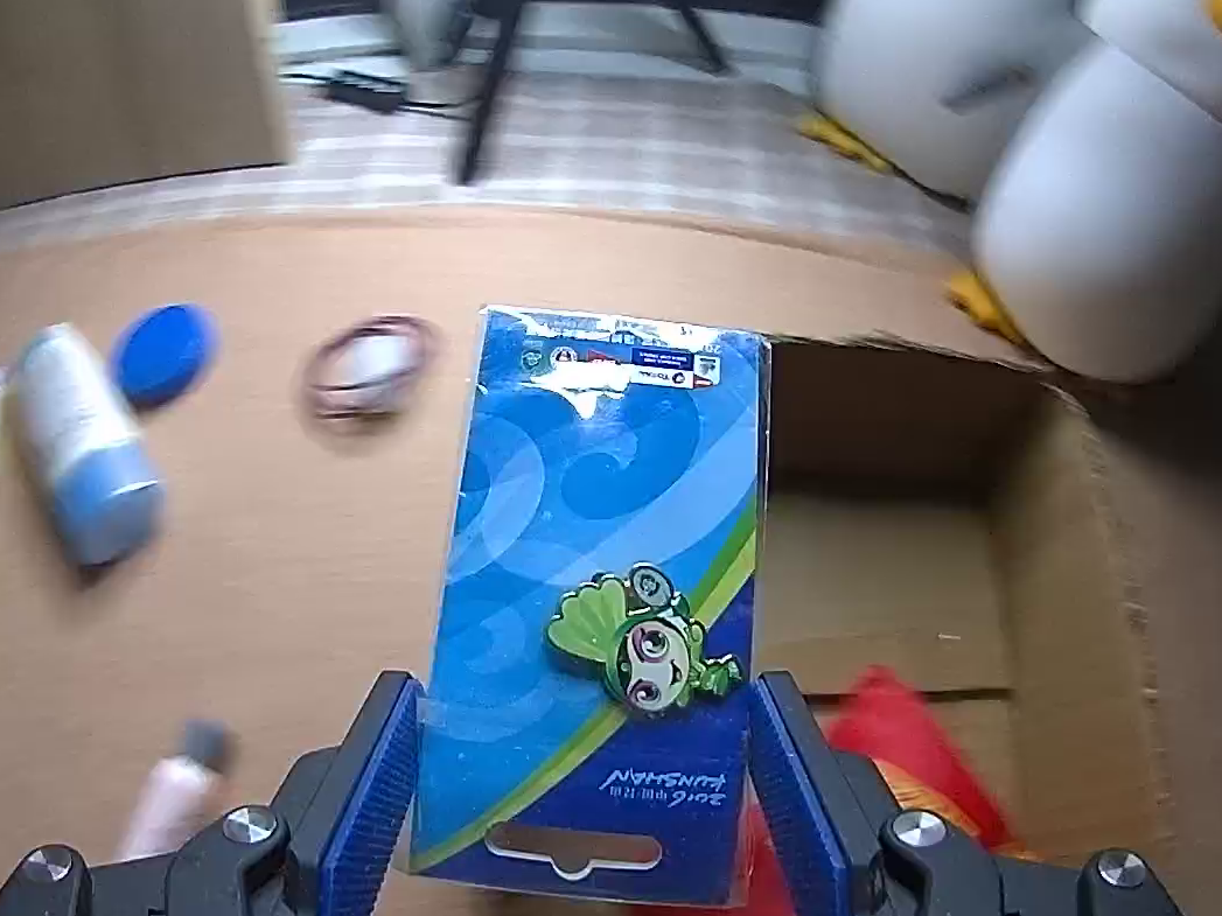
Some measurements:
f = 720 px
- Scanning the image column by column from left to right, which do you reach first, the blue pin card seen at [602, 557] or the red packet seen at [906, 767]? Return JSON.
- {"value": "the blue pin card"}
- Does the red packet seen at [906, 767] fall inside the left half of the frame? Return JSON.
- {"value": "no"}
- Going from the bottom of the image toward the top, which do you get to later: the red packet seen at [906, 767] or the blue pin card seen at [602, 557]? Return JSON.
- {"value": "the blue pin card"}
